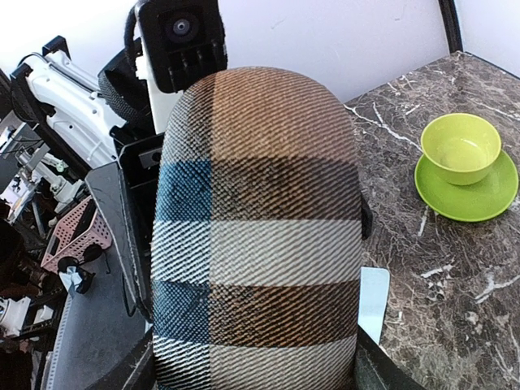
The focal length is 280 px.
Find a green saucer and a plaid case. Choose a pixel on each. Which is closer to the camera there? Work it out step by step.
Green saucer: at (477, 202), depth: about 27.2 cm
Plaid case: at (257, 243), depth: about 6.7 cm
Compare the depths: 6.7 < 27.2
Answer: plaid case
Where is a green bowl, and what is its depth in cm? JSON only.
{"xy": [461, 144], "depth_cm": 32.0}
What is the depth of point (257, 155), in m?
0.071
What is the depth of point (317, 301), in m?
0.065
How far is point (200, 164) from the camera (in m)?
0.073
